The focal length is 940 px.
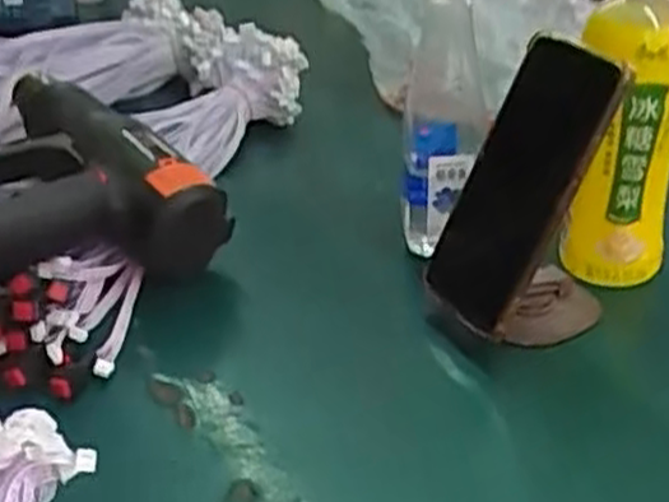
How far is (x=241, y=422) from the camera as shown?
489mm

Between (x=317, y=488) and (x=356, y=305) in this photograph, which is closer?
(x=317, y=488)

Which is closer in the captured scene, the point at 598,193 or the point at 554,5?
the point at 598,193

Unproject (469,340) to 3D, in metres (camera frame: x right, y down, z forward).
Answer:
(0.080, 0.053, 0.554)

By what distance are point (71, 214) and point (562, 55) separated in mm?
297

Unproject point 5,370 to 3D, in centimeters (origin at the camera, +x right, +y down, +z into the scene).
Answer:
(-17.6, 6.4, 50.7)

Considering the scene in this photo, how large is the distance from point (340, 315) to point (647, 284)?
19.5 cm

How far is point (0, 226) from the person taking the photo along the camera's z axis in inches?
20.96

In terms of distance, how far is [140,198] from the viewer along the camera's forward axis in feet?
1.874

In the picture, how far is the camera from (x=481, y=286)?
0.586 metres

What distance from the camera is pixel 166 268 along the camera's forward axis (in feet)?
2.048

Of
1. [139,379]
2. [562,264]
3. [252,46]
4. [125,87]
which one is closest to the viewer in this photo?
[139,379]

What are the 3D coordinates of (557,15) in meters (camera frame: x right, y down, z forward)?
(0.213, -0.224, 0.890)

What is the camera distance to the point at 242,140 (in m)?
0.793

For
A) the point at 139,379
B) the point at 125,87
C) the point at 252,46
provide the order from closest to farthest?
the point at 139,379 → the point at 252,46 → the point at 125,87

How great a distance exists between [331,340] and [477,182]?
13.7cm

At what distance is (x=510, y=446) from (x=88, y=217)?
0.920ft

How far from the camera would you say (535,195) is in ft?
1.819

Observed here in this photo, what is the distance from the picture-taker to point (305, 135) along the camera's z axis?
2.788ft

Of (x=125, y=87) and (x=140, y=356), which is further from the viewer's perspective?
(x=125, y=87)

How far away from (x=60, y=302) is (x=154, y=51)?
47.3 centimetres

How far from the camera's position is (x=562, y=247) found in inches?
23.64

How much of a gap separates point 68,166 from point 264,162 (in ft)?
0.799
